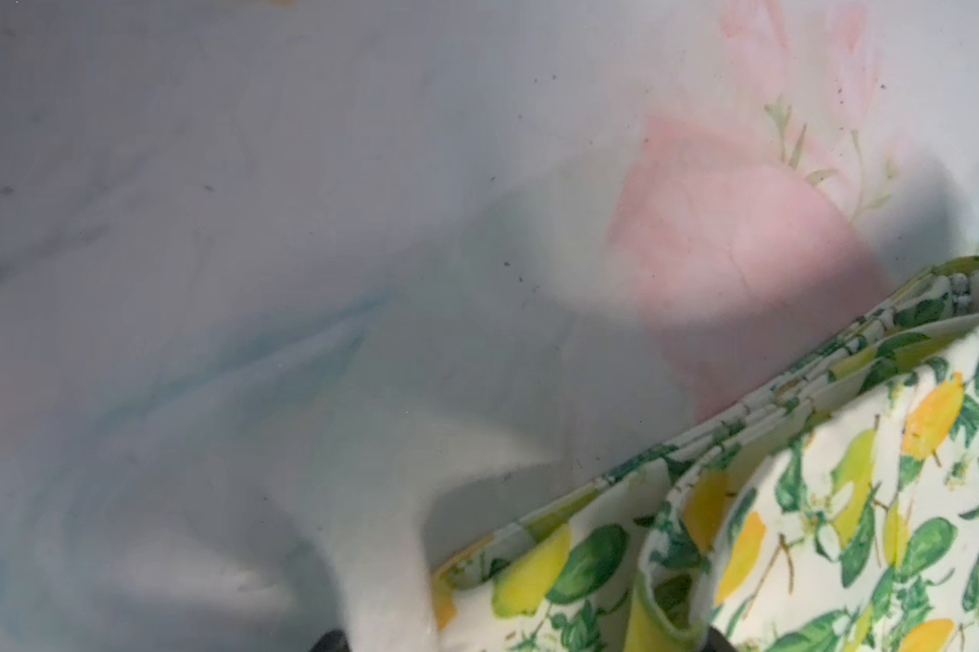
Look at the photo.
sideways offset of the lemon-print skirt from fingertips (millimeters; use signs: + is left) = -71
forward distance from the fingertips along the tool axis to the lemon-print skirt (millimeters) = 25
